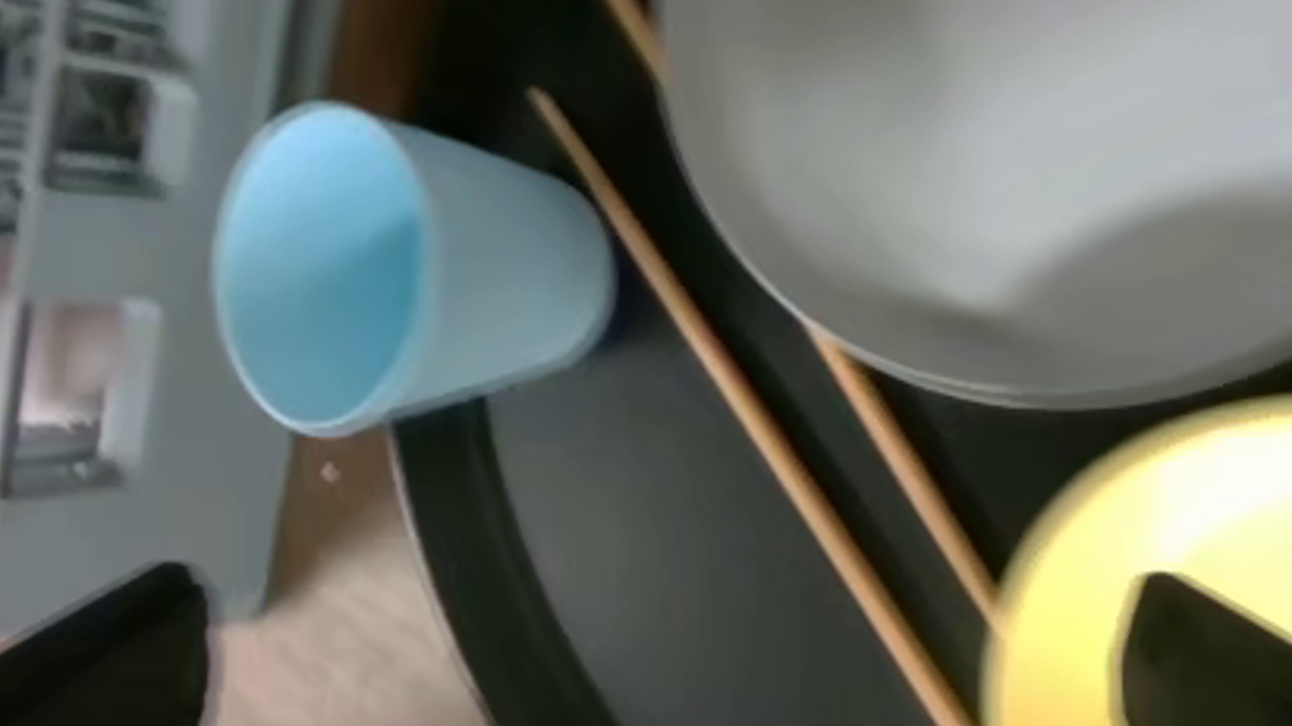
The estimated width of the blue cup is 3.8 in.
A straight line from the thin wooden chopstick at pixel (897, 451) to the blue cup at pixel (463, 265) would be 4.3 in long.
